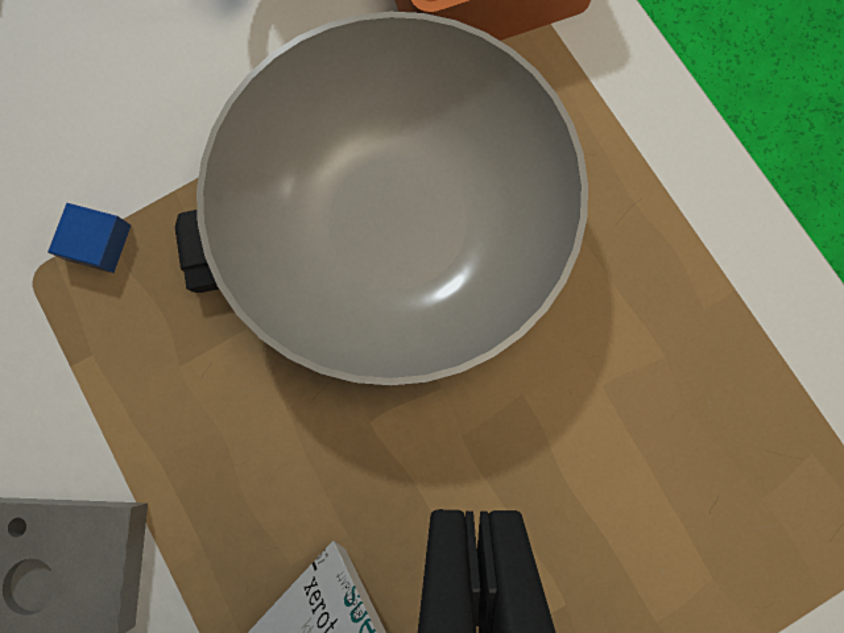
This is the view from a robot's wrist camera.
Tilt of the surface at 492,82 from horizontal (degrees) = 59°
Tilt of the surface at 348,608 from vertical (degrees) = 33°
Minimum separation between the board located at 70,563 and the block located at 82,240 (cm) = 11 centimetres
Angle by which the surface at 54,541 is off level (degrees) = 0°
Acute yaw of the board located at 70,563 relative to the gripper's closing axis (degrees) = 1°
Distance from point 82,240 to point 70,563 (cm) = 15 centimetres
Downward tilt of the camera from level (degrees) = 80°
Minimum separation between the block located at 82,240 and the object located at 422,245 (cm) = 6 centimetres
